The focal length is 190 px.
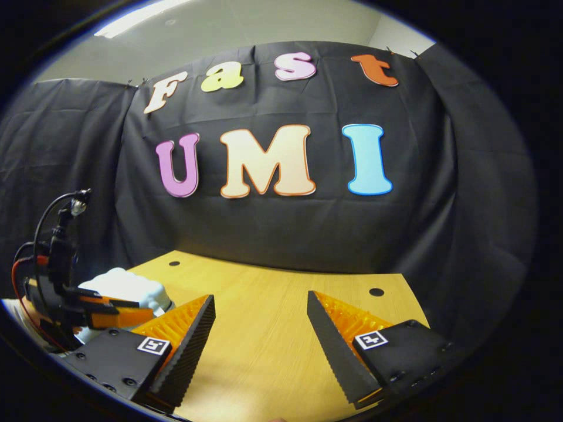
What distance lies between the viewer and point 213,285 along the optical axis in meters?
0.619

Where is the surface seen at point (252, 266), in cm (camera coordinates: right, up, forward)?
(-12.6, -28.1, 80.0)

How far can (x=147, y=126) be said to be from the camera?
0.801 m

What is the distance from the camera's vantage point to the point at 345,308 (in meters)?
0.113

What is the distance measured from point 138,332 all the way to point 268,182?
2.365 feet

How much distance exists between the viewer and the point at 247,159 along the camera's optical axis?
748 mm

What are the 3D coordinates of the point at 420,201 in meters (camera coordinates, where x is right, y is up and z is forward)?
(0.622, 0.053, 0.667)

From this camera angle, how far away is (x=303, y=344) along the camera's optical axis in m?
0.360

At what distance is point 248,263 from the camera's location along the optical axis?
82.1 cm

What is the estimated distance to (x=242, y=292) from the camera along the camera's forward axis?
1.949 ft

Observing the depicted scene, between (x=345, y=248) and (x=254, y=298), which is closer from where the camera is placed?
(x=254, y=298)

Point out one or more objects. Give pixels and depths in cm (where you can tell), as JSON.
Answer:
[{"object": "table", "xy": [264, 346], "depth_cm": 35.1}, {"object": "suitcase", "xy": [129, 286]}]

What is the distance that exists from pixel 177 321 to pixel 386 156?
0.841 m

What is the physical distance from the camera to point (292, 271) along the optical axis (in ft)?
2.516

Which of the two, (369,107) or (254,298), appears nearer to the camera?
(254,298)

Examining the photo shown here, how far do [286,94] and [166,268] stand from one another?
1.053 meters

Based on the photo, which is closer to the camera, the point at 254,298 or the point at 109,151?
the point at 254,298

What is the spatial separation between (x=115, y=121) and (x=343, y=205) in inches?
58.57
